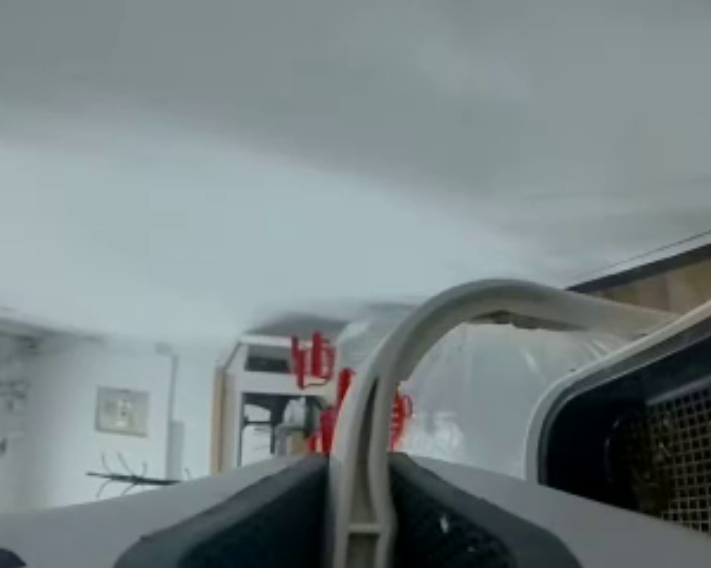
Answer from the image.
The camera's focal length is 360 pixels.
### camera to pixel (387, 465) distance pls
a. 9.6cm b. 52.5cm c. 17.0cm d. 29.8cm
a

### Which is closer to the camera if you compare pixel (290, 479) and pixel (238, 564)?
a. pixel (290, 479) b. pixel (238, 564)
b

### Any idea how far pixel (250, 552) is from pixel (375, 453)?
a. 2.0cm b. 4.3cm
b

### At what distance from the camera does pixel (375, 453) appear?
a. 9.6cm b. 5.9cm
a

